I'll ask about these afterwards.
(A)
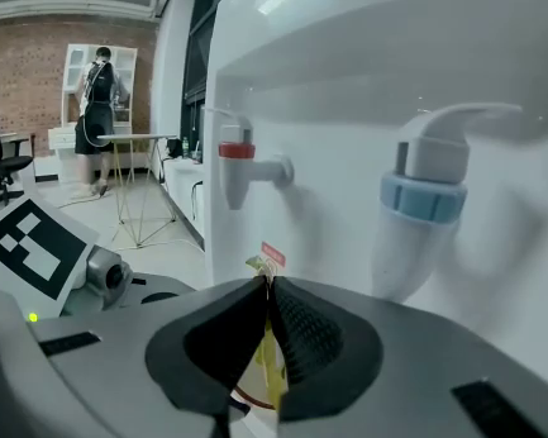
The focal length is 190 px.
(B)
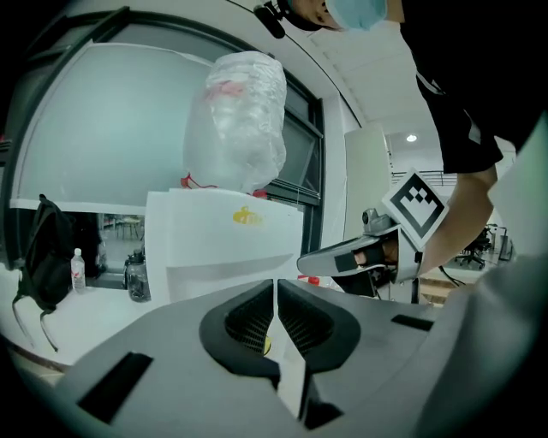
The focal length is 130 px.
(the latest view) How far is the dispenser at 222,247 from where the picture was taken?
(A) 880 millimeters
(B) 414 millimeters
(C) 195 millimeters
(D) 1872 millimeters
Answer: C
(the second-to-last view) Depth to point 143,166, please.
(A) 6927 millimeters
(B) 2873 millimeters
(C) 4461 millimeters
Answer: B
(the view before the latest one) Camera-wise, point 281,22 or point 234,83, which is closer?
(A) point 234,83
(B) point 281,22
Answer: B
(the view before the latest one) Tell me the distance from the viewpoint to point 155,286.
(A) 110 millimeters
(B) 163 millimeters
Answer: B
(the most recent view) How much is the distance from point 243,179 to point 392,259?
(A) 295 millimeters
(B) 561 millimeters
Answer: A
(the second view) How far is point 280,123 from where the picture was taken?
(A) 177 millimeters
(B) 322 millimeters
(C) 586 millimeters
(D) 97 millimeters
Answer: B
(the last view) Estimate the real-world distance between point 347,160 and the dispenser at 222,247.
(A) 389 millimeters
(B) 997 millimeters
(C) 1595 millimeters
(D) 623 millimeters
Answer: C
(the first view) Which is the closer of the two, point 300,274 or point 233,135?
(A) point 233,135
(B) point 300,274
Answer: A
